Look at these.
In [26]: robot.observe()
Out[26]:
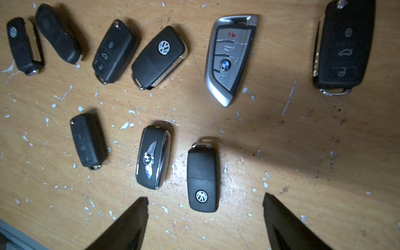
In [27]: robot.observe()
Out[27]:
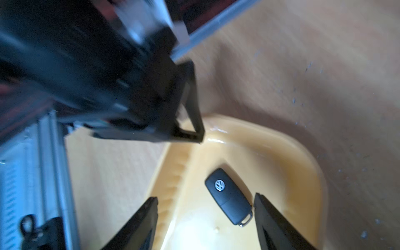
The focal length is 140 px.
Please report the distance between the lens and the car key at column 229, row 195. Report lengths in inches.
7.0
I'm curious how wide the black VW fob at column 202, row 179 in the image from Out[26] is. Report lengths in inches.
1.3
